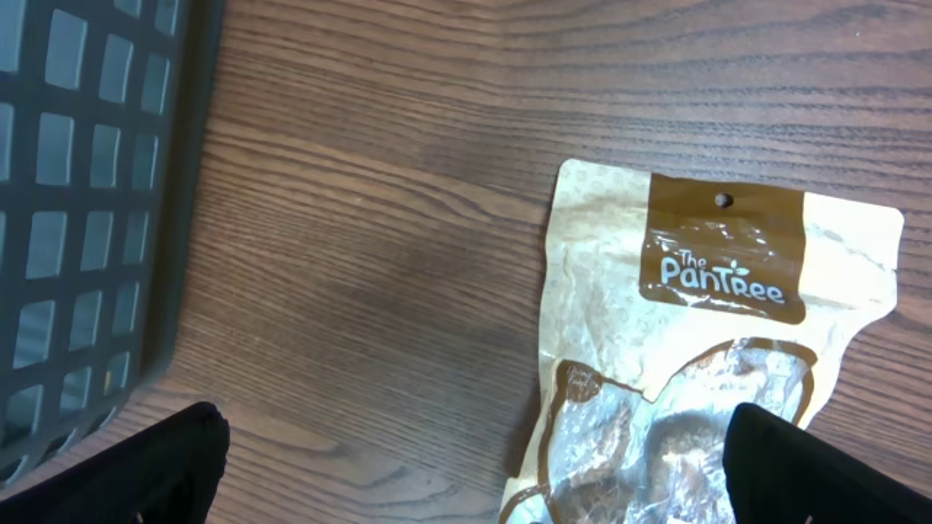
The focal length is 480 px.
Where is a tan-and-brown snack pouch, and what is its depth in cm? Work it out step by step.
Location: (720, 278)
Opposite edges: (538, 337), (833, 387)
Size in pixels = sqrt((833 - 538)**2 + (387 - 337)**2) = 299 px
Actual size ~ 13.8 cm
Depth = focal length * actual size / size in pixels = 480 * 13.8 / 299 = 22.2 cm
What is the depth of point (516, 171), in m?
0.244
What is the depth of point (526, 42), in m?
0.238
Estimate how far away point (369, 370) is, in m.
0.267
